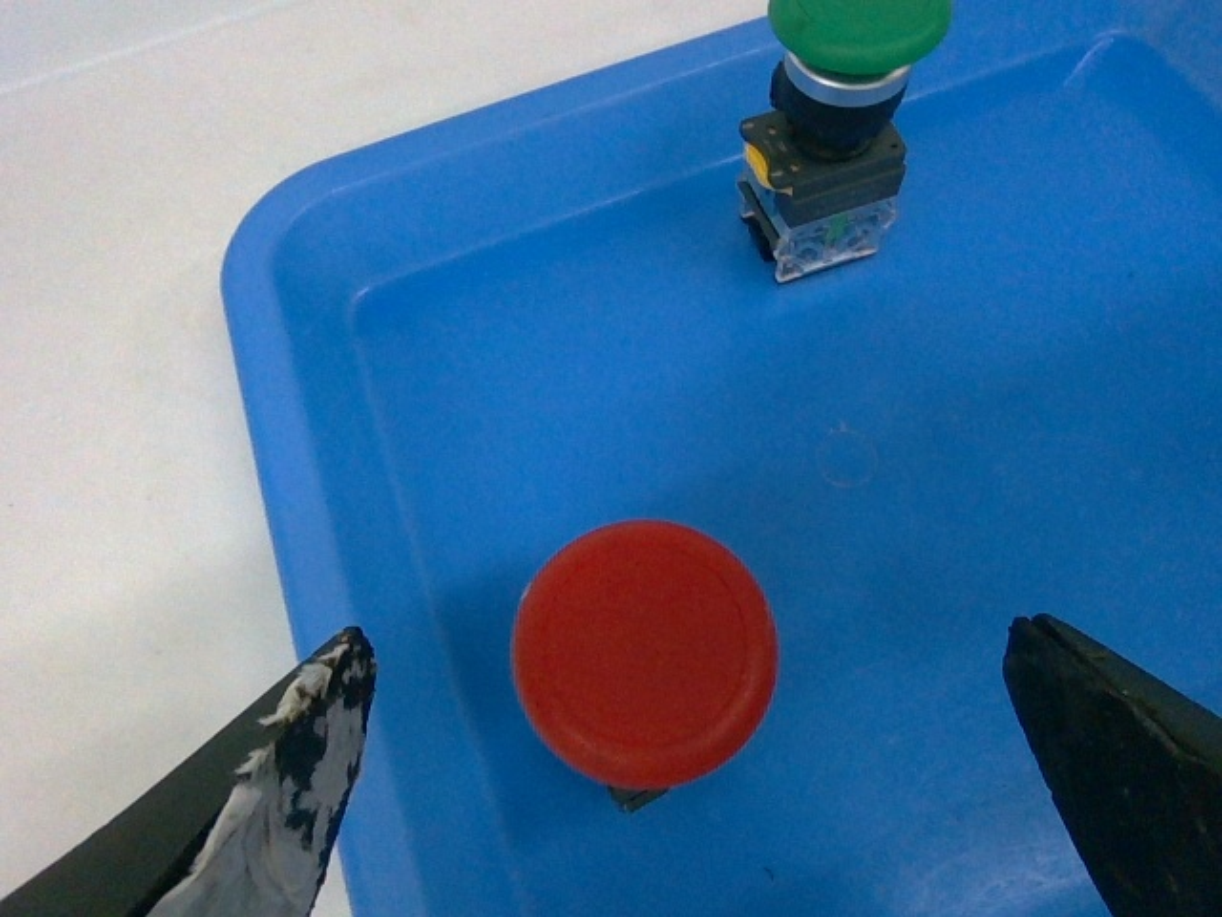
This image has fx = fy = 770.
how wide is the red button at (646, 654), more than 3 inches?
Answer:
No
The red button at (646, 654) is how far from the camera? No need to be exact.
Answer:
Roughly 4 inches
